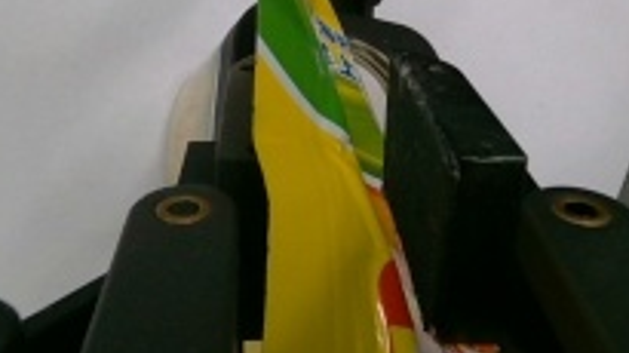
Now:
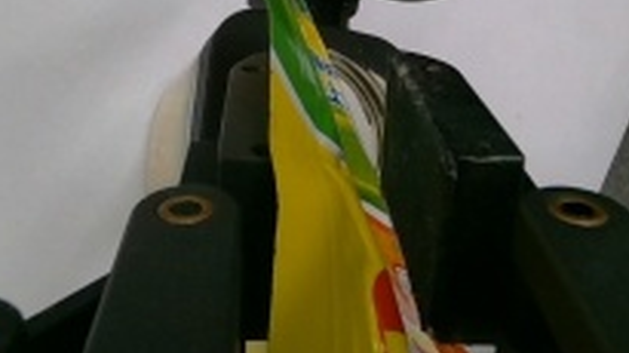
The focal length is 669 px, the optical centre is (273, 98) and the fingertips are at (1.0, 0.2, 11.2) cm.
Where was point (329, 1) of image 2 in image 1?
out of view
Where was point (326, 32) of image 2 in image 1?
[350, 21]
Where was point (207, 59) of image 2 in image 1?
[229, 51]
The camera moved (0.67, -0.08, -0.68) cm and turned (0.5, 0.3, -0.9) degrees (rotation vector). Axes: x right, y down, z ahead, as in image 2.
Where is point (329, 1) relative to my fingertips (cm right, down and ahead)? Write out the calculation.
Match in image 1: out of view, so can't triangulate
Depth: about 22.0 cm
Right of the camera = (x - centre x) * depth / focal length = (329 - 273) * 22.0 / 669 = 1.8 cm
Down from the camera = (y - centre y) * depth / focal length = (1 - 98) * 22.0 / 669 = -3.2 cm
From the fingertips = (right, down, depth) - fingertips = (1.8, -3.2, 22.0) - (1.0, 0.2, 11.2) = (0.8, -3.4, 10.8) cm
If I closed now, would that point be between the fingertips? no
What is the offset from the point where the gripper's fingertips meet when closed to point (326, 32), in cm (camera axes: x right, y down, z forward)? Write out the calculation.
Match in image 1: (350, 21)
Lens distortion: small
Without the rotation = (350, 21) rotated by (-0.5, -0.3, 0.9) degrees = (348, 28)
Disparity in x = 348 - 326 = 22 px
Pixels from centre = 348 - 273 = 75 px
Depth = (focal length * move right - pixels from centre * move ahead) / disparity = (669 * 0.67 - 75 * (-0.68)) / 22 = (448.23 - (-51)) / 22 = 499.23 / 22 = 22.7 cm
Right of the camera = (x - centre x) * depth / focal length = (326 - 273) * 22.7 / 669 = 1.8 cm
Down from the camera = (y - centre y) * depth / focal length = (32 - 98) * 22.7 / 669 = -2.2 cm
From the fingertips = (right, down, depth) - fingertips = (1.8, -2.2, 22.7) - (1.0, 0.2, 11.2) = (0.8, -2.4, 11.5) cm
If I closed now, would that point be between the fingertips? no
